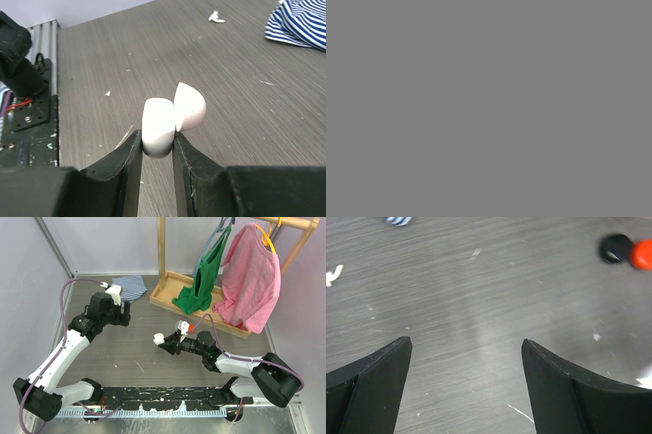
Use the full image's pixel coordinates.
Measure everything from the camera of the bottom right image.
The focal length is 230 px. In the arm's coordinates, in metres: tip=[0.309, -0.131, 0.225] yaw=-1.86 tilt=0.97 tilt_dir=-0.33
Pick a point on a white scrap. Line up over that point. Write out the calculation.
White scrap: at (326, 275)
Spot straight below the gripper: (459, 338)
Error right in the image ~ -0.206 m
Error up in the image ~ 0.095 m
Image right, in the arm's axes = (cos(yaw), sin(yaw)) = (cos(-1.86), sin(-1.86)) = (-0.285, -0.958)
Image up, in the arm's axes = (-sin(yaw), cos(yaw)) = (0.958, -0.285)
Move = error right * image right + error up * image up = -0.206 * (-0.285, -0.958) + 0.095 * (0.958, -0.285) = (0.150, 0.170) m
Target = tip + move = (0.309, -0.131) + (0.150, 0.170) = (0.459, 0.039) m
Length of the move = sqrt(0.150**2 + 0.170**2) = 0.227 m
Already lined up (within 0.02 m)? 0.227 >= 0.02, so no
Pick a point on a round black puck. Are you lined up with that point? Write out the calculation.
Round black puck: at (614, 247)
Spot straight below the gripper: (459, 338)
Error right in the image ~ 0.244 m
Error up in the image ~ 0.146 m
Image right, in the arm's axes = (cos(yaw), sin(yaw)) = (cos(-1.86), sin(-1.86)) = (-0.285, -0.958)
Image up, in the arm's axes = (-sin(yaw), cos(yaw)) = (0.958, -0.285)
Move = error right * image right + error up * image up = 0.244 * (-0.285, -0.958) + 0.146 * (0.958, -0.285) = (0.070, -0.275) m
Target = tip + move = (0.309, -0.131) + (0.070, -0.275) = (0.379, -0.406) m
Length of the move = sqrt(0.070**2 + (-0.275)**2) = 0.284 m
Lined up (within 0.02 m)? 0.284 >= 0.02, so no
